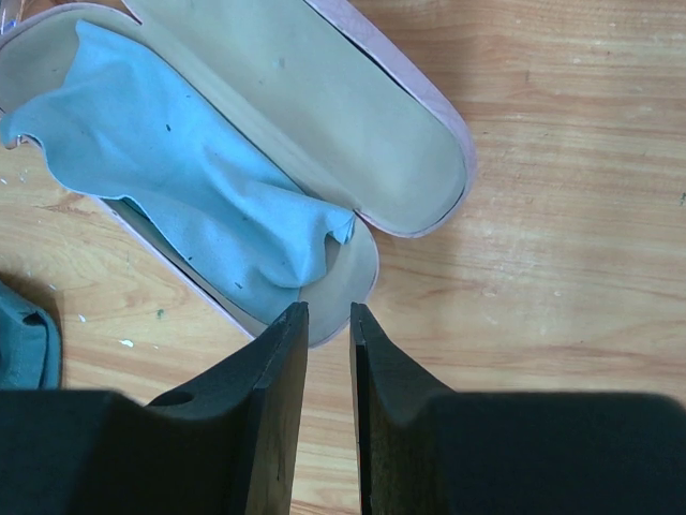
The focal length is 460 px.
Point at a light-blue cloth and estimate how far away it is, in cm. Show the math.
Location: (140, 144)
Opposite edges: (61, 85), (325, 271)
Size in pixels = sqrt((325 - 61)^2 + (271 - 85)^2) = 323 px
Physical size ≈ 11.7 cm
Depth = focal length * physical size / size in pixels = 460 * 11.7 / 323 = 16.7 cm
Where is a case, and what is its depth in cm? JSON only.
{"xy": [304, 75], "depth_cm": 16.7}
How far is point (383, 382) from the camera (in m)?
0.082
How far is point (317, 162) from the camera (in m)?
0.174
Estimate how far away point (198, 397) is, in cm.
7.3
